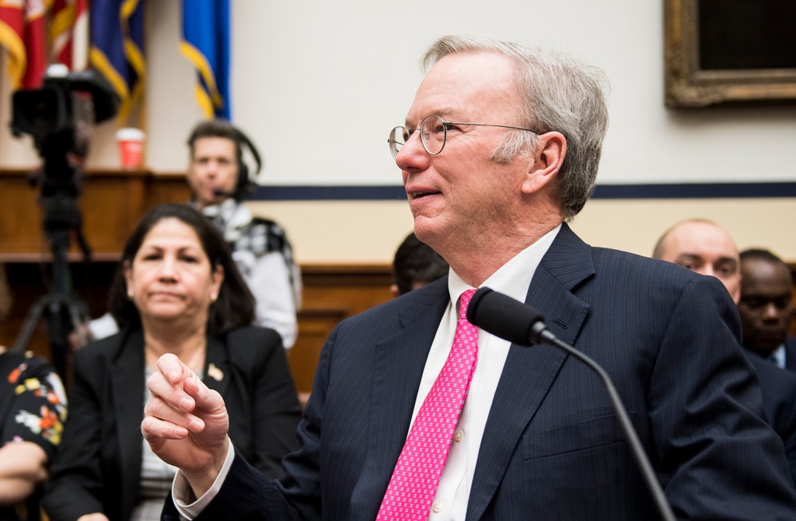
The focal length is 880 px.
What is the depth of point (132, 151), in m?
4.35
